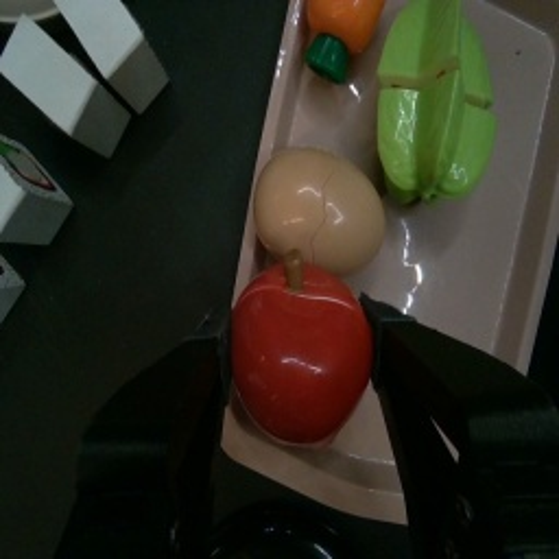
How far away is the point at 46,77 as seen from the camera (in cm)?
14.2

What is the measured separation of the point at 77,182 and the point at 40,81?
0.143ft

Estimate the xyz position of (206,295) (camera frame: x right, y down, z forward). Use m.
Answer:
(-0.039, 0.007, 0.179)

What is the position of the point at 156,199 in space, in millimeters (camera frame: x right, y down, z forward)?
(-65, -30, 178)

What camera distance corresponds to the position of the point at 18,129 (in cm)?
17.7

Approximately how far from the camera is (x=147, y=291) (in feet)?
0.587

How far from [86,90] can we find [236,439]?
134mm

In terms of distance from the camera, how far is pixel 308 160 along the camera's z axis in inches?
5.56

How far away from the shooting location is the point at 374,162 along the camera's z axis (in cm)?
17.5

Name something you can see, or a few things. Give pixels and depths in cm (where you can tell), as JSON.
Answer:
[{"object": "pink tray", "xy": [485, 263], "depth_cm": 17.7}, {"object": "red apple", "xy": [298, 361]}, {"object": "green fruit", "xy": [437, 99]}, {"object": "pale round fruit", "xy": [324, 206], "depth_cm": 13.7}]

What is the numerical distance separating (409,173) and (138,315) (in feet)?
0.468

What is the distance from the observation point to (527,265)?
0.561 ft

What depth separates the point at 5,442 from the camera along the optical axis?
0.179m

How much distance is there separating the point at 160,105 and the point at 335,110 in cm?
9.0

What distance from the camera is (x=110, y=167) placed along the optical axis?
17.8 centimetres
